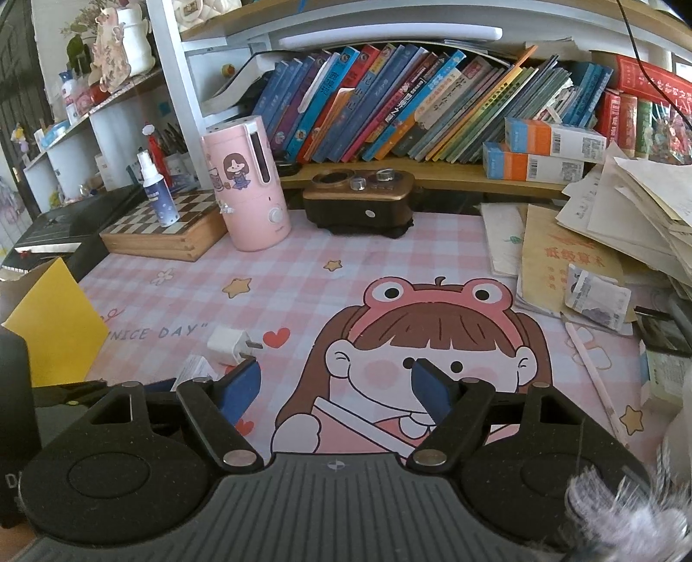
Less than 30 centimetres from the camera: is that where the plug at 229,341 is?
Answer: yep
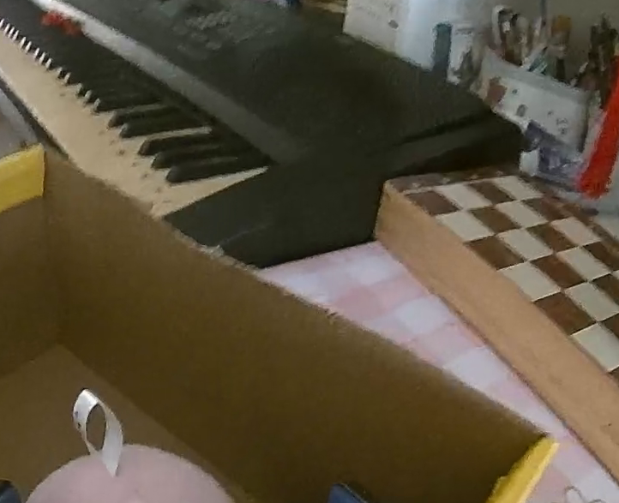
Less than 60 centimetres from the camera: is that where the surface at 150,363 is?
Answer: yep
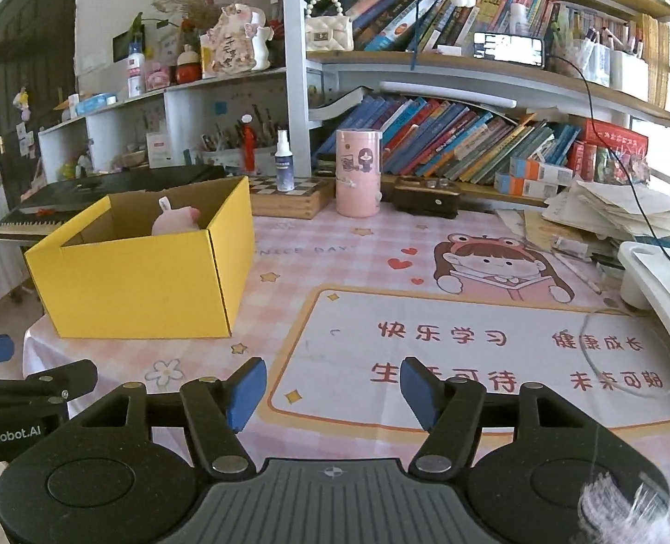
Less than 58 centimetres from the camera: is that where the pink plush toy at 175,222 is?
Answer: yep
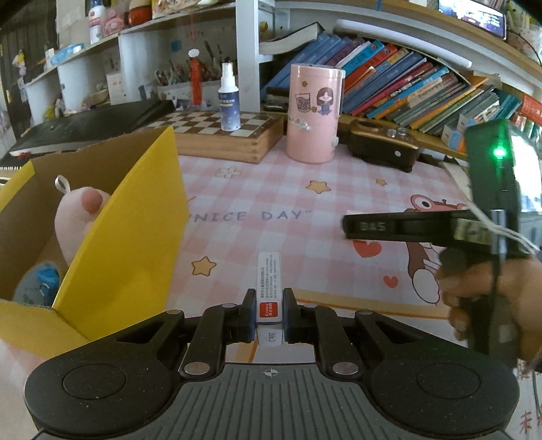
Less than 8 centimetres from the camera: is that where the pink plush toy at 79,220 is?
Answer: nope
